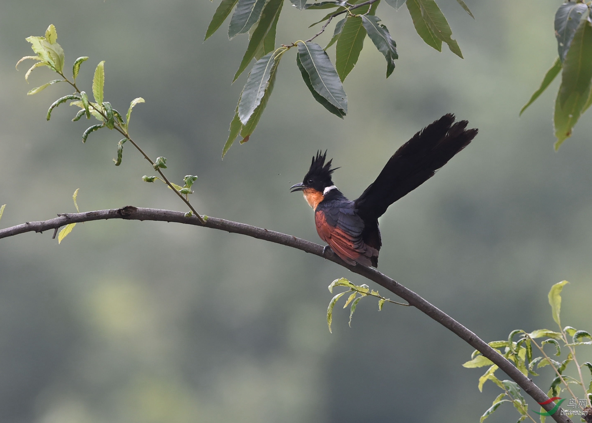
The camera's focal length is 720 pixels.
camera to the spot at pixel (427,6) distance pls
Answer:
89.9 cm
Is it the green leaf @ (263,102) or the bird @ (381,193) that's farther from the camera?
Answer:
the bird
